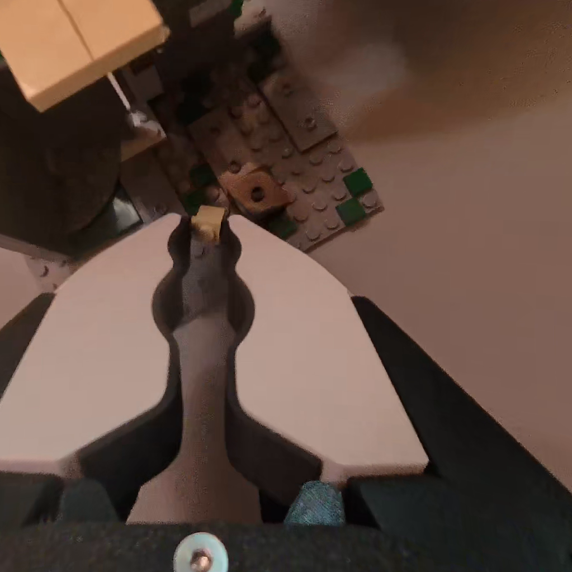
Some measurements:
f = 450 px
(1) distance from camera to the dark grey baseplate at column 316, row 163?
(a) 0.118 m
(b) 0.255 m
(c) 0.173 m
Solution: (c)
(2) What's the camera depth reading for the spot at column 340, row 171?
(a) 0.299 m
(b) 0.176 m
Solution: (b)
(3) what is distance between the spot at column 340, row 171 and the dark grey baseplate at column 316, row 163
Solution: 0.010 m
(4) Determine whether the spot at column 165, row 195 is located at a distance greater than 0.08 m from the camera.
(a) No
(b) Yes
Solution: (b)
